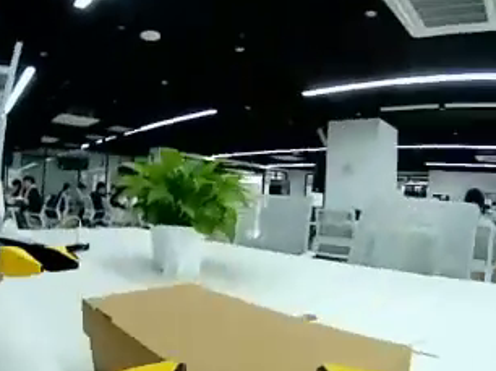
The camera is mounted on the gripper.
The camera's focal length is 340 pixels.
[request] The green plant at column 177, row 190: how wide?
[reply] 18.0 cm
[request] How far away does the box at column 253, row 357 sit from the point where this was shot?
[reply] 24.4 cm
[request] How far from the camera would you say the green plant at column 177, row 190 is?
[reply] 86.9 cm
[request] how long is the green plant at column 177, row 190
[reply] 34.4 cm
